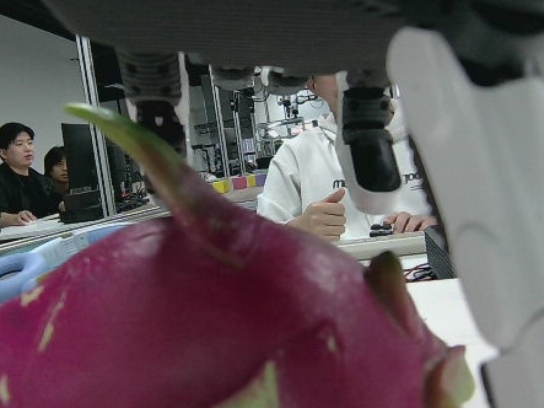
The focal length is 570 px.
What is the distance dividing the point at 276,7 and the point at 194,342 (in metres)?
0.064

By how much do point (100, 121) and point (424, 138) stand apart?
0.290ft

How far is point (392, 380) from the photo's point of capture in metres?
0.111

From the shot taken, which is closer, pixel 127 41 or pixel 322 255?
pixel 127 41

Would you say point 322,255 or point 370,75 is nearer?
point 322,255

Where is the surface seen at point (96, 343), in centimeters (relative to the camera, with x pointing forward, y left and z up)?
(11.8, 3.7, -3.0)

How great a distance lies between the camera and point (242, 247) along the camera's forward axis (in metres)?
0.120

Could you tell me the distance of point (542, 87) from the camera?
0.072 m

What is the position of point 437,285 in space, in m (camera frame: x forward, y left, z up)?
(0.417, -0.119, -0.059)

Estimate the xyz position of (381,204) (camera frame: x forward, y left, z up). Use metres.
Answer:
(0.192, -0.036, 0.000)

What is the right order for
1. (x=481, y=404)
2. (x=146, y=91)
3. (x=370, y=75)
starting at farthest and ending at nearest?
1. (x=481, y=404)
2. (x=370, y=75)
3. (x=146, y=91)

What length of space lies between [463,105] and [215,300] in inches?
2.49

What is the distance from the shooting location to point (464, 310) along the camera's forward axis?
356 millimetres

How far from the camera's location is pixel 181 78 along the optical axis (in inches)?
6.03

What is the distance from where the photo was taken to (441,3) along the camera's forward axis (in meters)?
0.073

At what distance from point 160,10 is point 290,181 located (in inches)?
52.20

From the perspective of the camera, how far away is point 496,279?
0.237 ft

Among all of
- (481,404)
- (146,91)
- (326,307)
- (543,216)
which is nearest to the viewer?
(543,216)

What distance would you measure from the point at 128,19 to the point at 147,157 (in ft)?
0.156

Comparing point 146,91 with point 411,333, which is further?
point 146,91

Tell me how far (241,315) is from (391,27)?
60mm

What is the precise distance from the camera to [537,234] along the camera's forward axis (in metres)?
0.069

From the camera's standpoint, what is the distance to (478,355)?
28.6 cm
